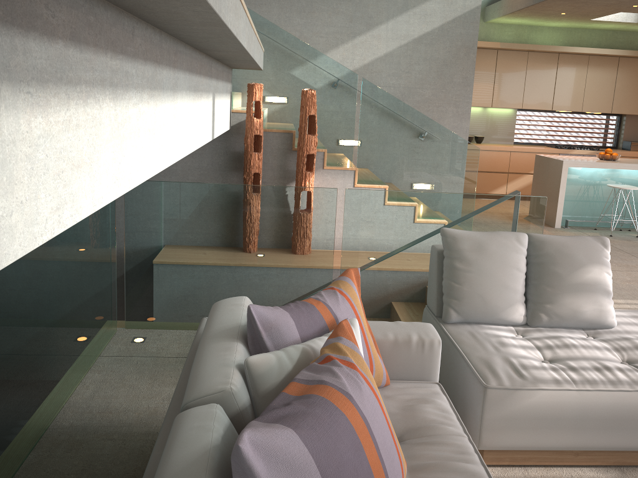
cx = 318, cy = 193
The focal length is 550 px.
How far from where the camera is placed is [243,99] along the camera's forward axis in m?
5.45

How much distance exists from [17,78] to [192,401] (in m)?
0.92

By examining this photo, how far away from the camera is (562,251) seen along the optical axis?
9.72 feet

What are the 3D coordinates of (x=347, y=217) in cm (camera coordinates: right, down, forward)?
(19, 16, 354)

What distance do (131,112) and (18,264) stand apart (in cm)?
84

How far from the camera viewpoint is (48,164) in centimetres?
119

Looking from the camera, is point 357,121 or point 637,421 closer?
point 637,421

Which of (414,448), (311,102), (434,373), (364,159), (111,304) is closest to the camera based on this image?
(414,448)

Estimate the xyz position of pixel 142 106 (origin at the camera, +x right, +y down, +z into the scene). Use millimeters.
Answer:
(-629, -307, 1961)

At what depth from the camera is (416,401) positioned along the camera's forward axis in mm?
2113

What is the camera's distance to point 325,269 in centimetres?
359

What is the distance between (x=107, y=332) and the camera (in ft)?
11.0

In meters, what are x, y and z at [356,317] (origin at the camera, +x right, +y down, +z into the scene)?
(0.14, 0.48, 2.10)

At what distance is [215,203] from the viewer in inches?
136

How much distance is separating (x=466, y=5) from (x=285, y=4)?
7.25ft

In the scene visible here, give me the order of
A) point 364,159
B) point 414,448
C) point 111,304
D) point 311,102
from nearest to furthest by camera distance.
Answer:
1. point 414,448
2. point 111,304
3. point 311,102
4. point 364,159

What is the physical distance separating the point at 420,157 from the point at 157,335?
3.25 metres

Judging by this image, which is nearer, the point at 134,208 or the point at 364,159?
the point at 134,208

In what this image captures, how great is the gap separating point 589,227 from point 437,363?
603cm

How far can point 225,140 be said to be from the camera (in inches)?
213

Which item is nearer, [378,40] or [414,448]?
[414,448]

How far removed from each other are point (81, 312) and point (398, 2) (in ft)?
17.3

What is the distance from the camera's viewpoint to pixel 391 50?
6.76m
